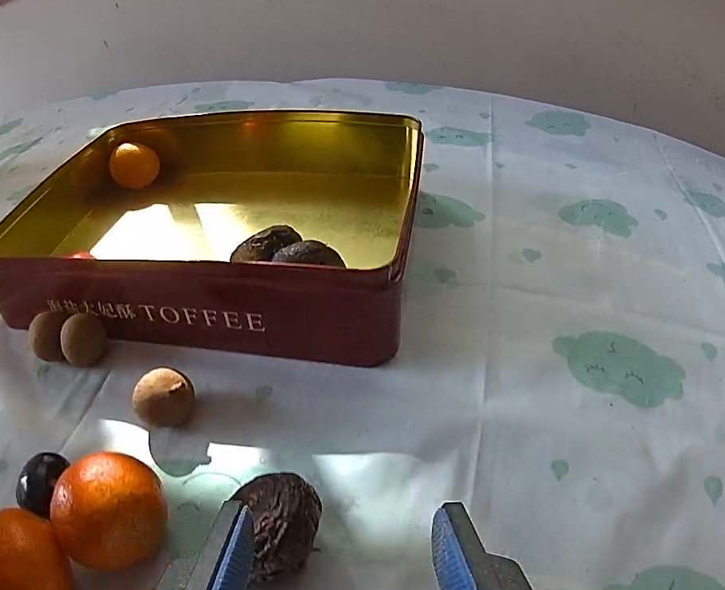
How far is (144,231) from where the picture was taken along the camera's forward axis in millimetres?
304

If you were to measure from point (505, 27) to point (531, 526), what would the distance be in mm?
594

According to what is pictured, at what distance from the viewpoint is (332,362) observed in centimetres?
21.4

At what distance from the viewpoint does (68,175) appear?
29.6cm

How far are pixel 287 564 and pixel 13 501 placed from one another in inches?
5.07

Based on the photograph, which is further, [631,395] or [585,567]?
[631,395]

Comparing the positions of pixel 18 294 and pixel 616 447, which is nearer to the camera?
pixel 616 447

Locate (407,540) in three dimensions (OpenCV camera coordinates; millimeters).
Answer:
(16, 83, 153)

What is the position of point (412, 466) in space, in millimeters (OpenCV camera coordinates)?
(19, 63, 176)

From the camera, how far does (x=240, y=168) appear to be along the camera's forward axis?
357 millimetres

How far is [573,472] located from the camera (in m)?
0.172

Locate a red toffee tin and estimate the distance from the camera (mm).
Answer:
(217,317), 207 mm

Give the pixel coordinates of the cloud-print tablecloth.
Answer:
(666, 366)

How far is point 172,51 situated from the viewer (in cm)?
66.7

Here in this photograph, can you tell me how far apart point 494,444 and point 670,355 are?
0.392 ft

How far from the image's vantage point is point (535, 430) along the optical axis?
187 mm

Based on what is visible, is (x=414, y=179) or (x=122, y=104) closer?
(x=414, y=179)

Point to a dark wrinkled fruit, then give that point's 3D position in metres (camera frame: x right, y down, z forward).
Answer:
[285, 526], at (-0.022, 0.066, 0.130)

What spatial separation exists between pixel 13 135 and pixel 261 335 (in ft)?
1.946

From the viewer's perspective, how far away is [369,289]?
187mm
